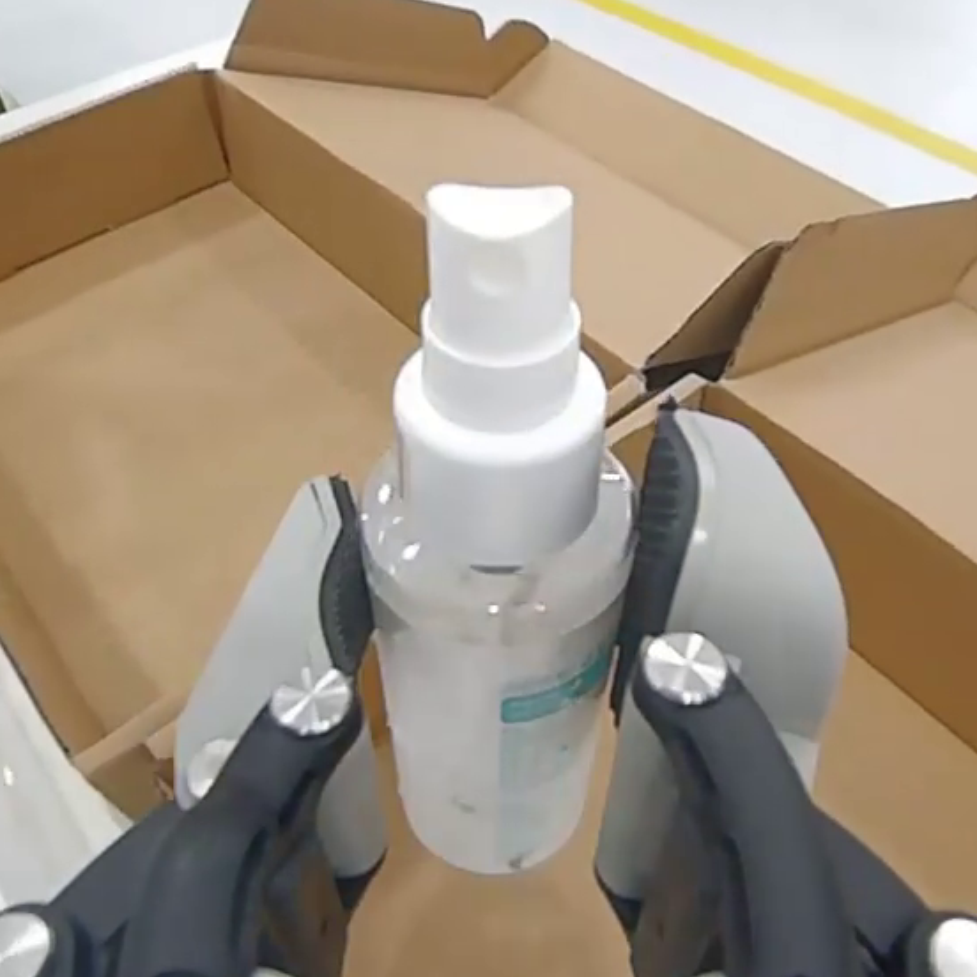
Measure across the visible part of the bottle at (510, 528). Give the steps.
Real span ≈ 3.5 cm
Edge pixels: (363, 528), (630, 528)
Span in pixels = 630 - 363 = 267 px
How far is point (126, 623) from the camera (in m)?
0.308
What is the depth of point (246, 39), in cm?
43.6
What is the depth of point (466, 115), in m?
0.506
